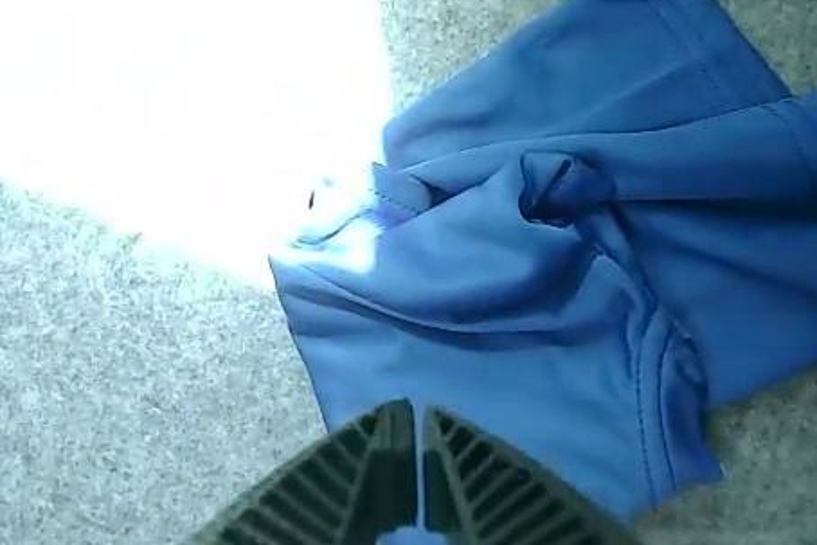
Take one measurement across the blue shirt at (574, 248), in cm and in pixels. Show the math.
Physical size ≈ 15.0 cm
Opposite edges: (446, 82), (702, 412)
Size in pixels = sqrt((702 - 446)^2 + (412 - 82)^2) = 418 px
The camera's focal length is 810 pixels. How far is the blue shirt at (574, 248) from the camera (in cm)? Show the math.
Distance = focal length * physical size / size in pixels = 810 * 15.0 / 418 = 29.1 cm
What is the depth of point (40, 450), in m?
0.34
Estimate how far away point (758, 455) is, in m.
0.28
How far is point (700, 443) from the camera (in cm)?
26.9
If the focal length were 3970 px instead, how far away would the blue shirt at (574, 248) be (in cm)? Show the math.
Distance = focal length * physical size / size in pixels = 3970 * 15.0 / 418 = 142.5 cm
